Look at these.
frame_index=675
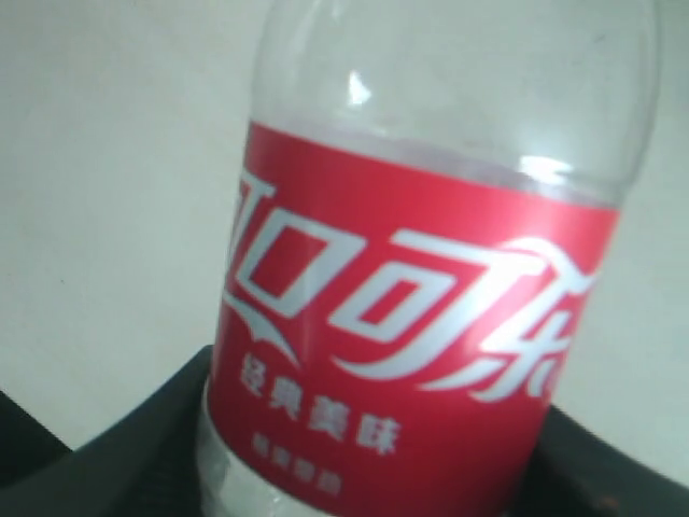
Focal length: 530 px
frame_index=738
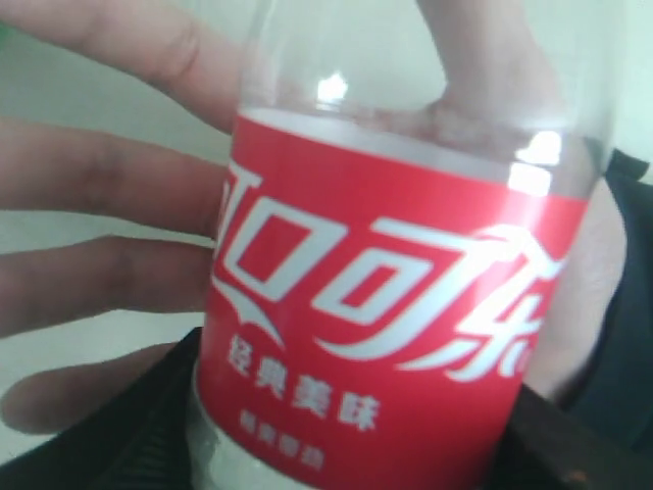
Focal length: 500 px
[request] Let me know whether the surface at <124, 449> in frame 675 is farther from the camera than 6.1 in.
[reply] No.
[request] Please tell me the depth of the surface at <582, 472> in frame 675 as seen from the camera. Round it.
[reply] Approx. 3 in.
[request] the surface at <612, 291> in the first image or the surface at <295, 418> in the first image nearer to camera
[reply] The surface at <295, 418> in the first image.
